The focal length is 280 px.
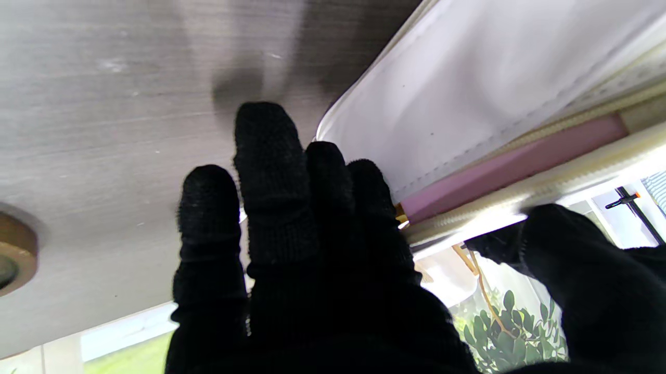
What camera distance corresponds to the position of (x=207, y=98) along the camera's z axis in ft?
0.362

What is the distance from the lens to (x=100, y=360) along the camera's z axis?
39.7 cm

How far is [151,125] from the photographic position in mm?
112

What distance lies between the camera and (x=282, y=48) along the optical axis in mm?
104

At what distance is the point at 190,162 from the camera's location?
141 mm

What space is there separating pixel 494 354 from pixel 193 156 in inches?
31.19

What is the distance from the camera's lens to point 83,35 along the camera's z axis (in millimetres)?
75

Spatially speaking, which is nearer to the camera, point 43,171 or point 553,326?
point 43,171

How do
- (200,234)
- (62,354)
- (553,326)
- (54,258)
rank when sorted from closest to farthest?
(200,234) < (54,258) < (62,354) < (553,326)

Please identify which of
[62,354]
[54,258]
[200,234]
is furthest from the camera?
[62,354]

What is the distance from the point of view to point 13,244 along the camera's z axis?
122 millimetres

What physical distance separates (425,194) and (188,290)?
7.4 centimetres

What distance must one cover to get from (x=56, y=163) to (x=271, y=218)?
0.109 metres

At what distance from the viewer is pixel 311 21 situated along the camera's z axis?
99 millimetres

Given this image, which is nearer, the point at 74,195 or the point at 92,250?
the point at 74,195

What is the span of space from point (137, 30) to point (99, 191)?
92 mm

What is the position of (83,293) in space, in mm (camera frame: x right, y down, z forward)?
(-223, 96, 243)

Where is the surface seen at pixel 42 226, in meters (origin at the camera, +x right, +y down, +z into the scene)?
(-0.148, 0.021, 0.139)

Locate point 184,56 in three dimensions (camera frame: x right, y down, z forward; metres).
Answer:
(-0.050, -0.042, 0.092)

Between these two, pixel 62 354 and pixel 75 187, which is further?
pixel 62 354

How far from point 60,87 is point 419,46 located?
0.387 feet

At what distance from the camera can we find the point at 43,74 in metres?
0.080

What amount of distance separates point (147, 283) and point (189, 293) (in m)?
0.267
